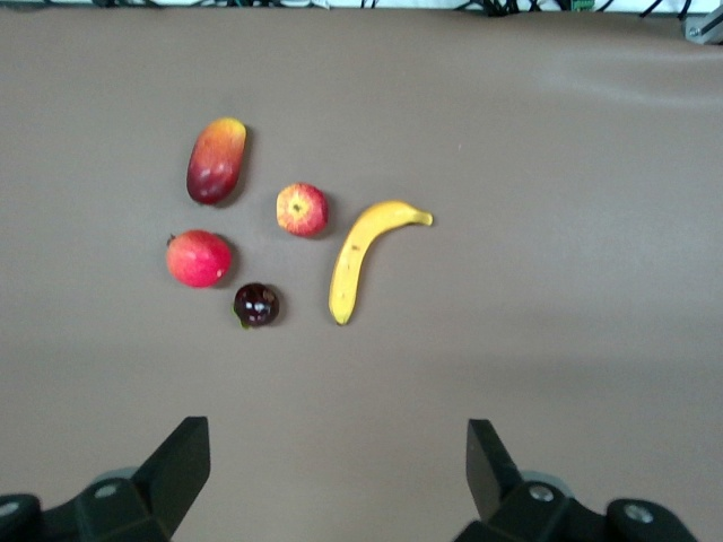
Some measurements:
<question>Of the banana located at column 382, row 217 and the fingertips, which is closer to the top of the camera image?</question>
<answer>The banana located at column 382, row 217</answer>
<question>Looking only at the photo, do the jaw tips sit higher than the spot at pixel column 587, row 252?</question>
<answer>No</answer>
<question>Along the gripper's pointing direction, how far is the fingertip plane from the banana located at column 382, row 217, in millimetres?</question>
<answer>425 millimetres</answer>
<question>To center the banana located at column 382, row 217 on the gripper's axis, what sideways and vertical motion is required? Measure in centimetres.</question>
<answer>Right: 3.2 centimetres / up: 10.3 centimetres</answer>
